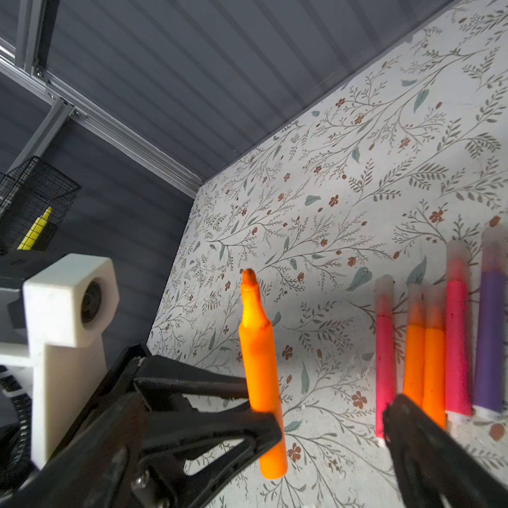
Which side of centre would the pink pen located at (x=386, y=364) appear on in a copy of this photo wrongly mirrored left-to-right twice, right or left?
right

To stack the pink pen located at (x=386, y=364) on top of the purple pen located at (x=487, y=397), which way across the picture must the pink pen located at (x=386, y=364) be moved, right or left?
right

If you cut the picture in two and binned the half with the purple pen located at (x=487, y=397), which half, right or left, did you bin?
right

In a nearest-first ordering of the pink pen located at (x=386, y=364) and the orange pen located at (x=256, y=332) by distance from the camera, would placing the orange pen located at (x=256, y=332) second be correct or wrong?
wrong

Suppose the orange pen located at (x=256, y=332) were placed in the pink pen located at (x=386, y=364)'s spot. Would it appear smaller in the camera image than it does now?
yes

